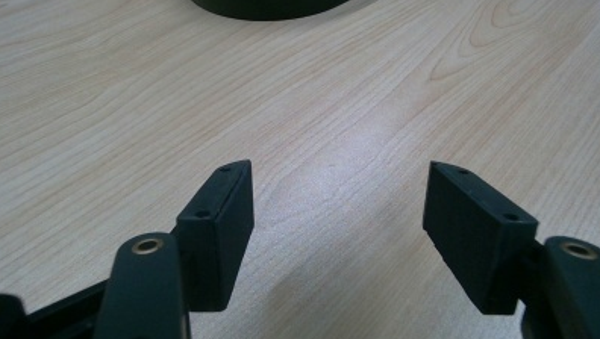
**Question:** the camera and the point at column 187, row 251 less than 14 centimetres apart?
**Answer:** yes

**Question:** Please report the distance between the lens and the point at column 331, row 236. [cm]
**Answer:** 13.2

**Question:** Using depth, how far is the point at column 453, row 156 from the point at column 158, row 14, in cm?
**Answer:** 22.1

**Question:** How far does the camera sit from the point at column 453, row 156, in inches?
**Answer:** 6.0

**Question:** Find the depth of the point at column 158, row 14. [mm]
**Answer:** 236

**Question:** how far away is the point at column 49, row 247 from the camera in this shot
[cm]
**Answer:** 13.3

